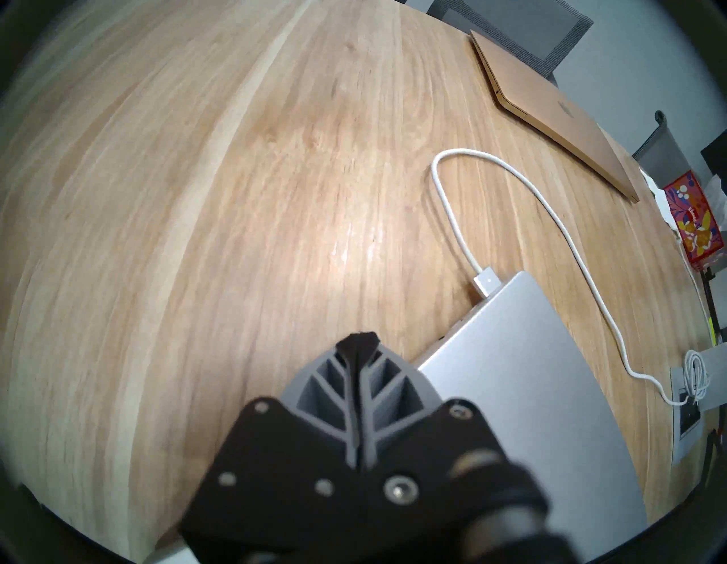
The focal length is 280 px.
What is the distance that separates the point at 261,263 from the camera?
118 millimetres

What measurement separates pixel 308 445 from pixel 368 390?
0.091 ft

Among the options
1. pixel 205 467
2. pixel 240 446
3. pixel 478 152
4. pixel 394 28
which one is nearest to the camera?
pixel 240 446

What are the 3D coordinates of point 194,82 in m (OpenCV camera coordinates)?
(-0.100, -0.118, 0.142)

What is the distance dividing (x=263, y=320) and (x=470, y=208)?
0.491 ft

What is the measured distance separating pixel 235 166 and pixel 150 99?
0.072m

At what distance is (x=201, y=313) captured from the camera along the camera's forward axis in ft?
0.335

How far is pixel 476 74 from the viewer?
0.286 meters

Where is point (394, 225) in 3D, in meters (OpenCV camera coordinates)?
(0.018, -0.030, 0.152)

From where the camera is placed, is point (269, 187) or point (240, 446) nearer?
point (240, 446)

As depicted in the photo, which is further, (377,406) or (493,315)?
(493,315)

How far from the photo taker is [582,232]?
9.27 inches

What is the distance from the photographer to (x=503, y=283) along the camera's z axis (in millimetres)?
147

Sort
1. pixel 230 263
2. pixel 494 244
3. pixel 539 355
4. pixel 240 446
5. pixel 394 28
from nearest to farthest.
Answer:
1. pixel 240 446
2. pixel 230 263
3. pixel 539 355
4. pixel 494 244
5. pixel 394 28

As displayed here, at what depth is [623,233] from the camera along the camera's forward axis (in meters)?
0.287

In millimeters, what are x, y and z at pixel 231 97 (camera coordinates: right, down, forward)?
(-76, -107, 146)

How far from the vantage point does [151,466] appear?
7.7 cm

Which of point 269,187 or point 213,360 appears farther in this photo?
point 269,187

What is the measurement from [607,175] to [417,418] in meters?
0.435

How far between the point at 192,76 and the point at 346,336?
0.587 feet

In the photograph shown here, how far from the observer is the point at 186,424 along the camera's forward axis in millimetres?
87

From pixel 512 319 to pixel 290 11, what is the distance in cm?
31.1

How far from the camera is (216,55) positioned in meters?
0.156
